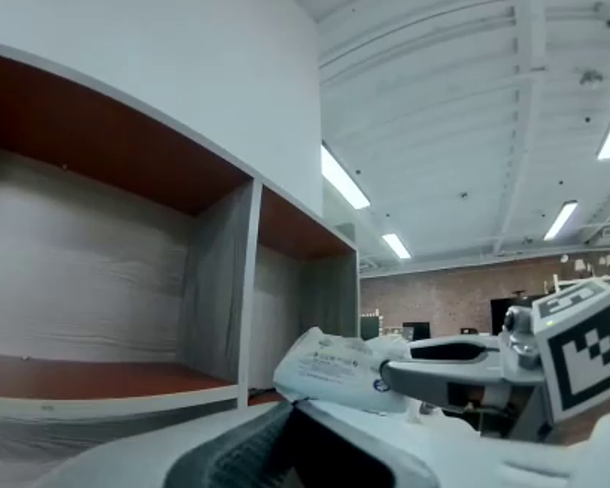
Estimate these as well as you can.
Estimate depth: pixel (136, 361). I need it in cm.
Roughly 19.2 centimetres

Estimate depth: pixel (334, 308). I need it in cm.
Roughly 40.6 centimetres

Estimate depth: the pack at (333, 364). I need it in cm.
Roughly 17.3 centimetres

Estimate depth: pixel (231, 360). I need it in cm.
Roughly 17.2 centimetres

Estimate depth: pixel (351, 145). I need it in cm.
Roughly 223.1 centimetres

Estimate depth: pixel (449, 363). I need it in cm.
Roughly 14.4 centimetres

